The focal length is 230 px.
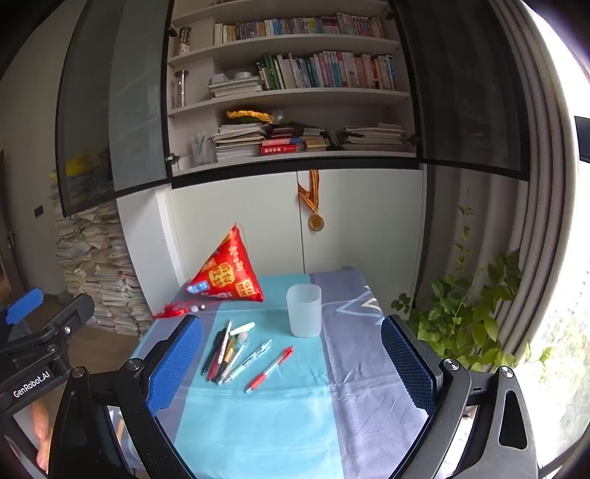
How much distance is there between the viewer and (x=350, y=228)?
87.4cm

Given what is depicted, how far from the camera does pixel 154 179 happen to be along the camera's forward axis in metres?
0.72

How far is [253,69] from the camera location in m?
0.83

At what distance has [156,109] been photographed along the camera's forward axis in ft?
2.10

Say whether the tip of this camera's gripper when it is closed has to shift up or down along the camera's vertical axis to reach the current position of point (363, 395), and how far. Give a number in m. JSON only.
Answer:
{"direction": "down", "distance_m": 0.198}

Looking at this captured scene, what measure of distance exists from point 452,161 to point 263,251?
2.595 ft

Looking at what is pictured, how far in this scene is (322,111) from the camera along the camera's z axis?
975mm

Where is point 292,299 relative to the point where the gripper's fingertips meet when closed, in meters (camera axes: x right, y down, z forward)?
(-0.003, 0.062, 0.340)

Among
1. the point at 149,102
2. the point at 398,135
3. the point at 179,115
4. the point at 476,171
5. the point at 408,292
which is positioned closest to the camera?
the point at 476,171

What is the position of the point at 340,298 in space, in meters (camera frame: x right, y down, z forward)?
(0.123, 0.121, 0.575)

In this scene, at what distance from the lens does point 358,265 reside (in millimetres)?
938

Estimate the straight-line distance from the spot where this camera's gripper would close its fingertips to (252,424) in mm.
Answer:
277

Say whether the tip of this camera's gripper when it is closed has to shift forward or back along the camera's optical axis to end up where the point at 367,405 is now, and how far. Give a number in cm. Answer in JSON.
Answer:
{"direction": "forward", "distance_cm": 15.5}

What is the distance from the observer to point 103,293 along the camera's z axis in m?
1.02

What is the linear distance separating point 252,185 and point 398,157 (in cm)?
59.1

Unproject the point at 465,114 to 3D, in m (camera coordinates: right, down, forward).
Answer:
(0.559, -0.448, 0.474)

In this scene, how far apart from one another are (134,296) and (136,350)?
799 millimetres

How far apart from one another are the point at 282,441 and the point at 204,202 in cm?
81.2

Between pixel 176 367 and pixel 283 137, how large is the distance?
0.90 metres

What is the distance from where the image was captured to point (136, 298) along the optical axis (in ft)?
3.35

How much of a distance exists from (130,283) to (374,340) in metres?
1.20

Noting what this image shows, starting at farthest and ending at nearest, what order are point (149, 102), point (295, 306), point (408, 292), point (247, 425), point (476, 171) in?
point (408, 292) → point (149, 102) → point (476, 171) → point (295, 306) → point (247, 425)

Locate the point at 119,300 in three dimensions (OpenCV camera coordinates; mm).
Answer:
(-1026, 286, 1034)

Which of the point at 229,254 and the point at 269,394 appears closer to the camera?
the point at 269,394

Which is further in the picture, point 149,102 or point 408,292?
point 408,292

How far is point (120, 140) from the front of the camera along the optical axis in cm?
65.4

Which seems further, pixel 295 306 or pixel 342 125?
pixel 342 125
